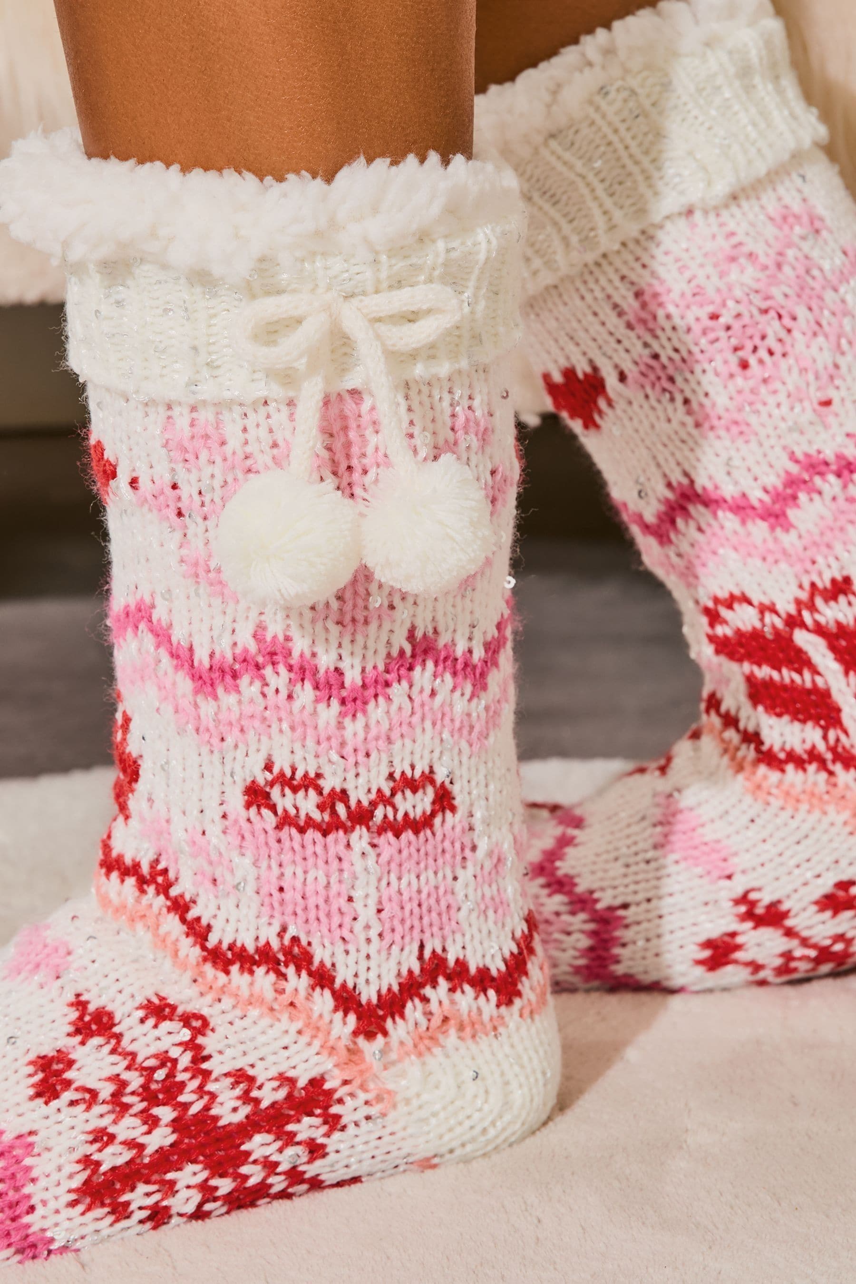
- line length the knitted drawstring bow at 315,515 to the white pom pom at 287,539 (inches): 0.4
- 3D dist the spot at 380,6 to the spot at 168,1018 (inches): 12.1
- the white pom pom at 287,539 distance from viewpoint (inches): 21.9
